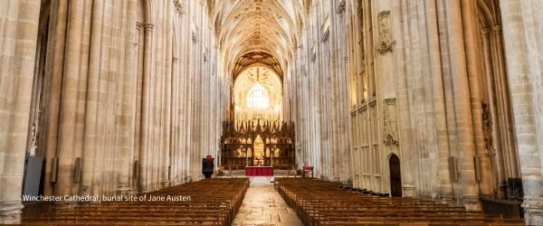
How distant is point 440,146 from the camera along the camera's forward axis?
1079 centimetres

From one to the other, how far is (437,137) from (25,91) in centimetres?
1063

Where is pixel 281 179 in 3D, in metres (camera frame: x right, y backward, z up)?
(0.69, -26.58, -4.86)

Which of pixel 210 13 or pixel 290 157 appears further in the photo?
pixel 290 157

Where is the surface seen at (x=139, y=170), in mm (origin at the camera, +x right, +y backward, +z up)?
(-5623, -15547, -2454)

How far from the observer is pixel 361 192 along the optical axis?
1580cm

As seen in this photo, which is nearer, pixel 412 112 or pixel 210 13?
pixel 412 112

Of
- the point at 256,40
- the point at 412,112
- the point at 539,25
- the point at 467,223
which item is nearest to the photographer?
the point at 467,223

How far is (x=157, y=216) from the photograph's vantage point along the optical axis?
6555mm

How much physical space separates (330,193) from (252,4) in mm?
34795

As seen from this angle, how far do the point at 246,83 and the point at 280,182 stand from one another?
4878 centimetres

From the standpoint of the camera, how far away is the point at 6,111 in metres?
7.12

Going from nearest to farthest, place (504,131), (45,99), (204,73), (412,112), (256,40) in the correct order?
(45,99)
(412,112)
(504,131)
(204,73)
(256,40)

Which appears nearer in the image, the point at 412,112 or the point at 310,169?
the point at 412,112

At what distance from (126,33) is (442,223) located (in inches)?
451

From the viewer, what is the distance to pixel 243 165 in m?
43.3

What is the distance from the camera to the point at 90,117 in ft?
34.0

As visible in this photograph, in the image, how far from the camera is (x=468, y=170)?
10.1 meters

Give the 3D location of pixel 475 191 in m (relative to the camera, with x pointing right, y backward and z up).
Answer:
(5.61, -10.01, -2.15)

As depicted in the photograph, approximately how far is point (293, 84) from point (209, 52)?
47.9ft

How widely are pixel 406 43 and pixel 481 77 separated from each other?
8.65 feet

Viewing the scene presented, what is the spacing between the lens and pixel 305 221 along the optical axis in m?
9.55

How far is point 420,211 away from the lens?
727 centimetres
